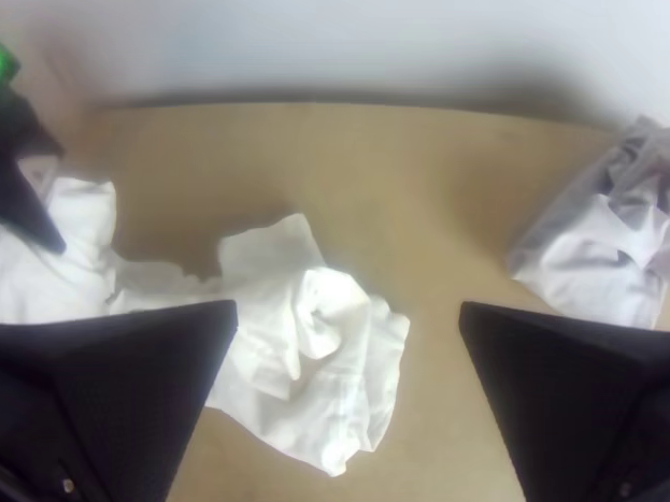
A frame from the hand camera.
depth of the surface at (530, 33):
16.1 inches
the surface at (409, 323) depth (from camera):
13.5 inches
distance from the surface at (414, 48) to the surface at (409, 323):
16.5 inches
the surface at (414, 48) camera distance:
19.9 inches
